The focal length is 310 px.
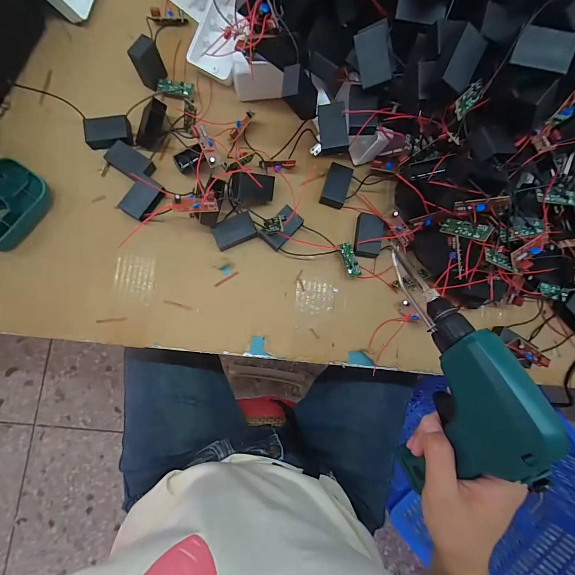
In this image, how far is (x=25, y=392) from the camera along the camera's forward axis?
1013mm

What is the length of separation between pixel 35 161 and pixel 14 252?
108 millimetres

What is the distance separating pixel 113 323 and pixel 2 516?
1117mm

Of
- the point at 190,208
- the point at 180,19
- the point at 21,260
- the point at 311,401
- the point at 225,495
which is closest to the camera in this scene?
the point at 225,495

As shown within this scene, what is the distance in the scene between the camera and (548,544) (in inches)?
39.72

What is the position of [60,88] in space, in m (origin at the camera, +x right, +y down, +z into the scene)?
(-0.279, -0.245, 0.387)

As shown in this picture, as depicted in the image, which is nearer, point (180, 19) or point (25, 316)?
point (25, 316)

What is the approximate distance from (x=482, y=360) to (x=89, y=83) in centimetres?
52.3

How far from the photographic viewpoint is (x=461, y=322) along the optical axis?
0.774ft

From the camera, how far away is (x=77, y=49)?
39.4 centimetres

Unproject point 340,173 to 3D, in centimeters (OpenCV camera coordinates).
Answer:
(6.5, -13.9, 38.3)

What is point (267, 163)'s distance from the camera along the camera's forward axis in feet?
1.25

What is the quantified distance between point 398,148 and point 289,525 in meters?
0.40

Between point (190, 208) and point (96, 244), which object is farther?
point (96, 244)

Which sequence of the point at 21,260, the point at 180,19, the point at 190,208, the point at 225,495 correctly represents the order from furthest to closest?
the point at 180,19 > the point at 21,260 > the point at 190,208 > the point at 225,495

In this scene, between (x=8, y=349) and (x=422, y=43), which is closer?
(x=422, y=43)

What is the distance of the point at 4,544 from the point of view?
940 millimetres

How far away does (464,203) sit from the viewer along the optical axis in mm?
307

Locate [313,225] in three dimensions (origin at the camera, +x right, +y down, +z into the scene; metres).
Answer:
(0.031, -0.075, 0.380)

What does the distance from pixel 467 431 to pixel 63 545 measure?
51.55 inches

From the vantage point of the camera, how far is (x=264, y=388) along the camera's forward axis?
1.09 metres

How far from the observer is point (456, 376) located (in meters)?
0.23

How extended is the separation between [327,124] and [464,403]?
0.949ft
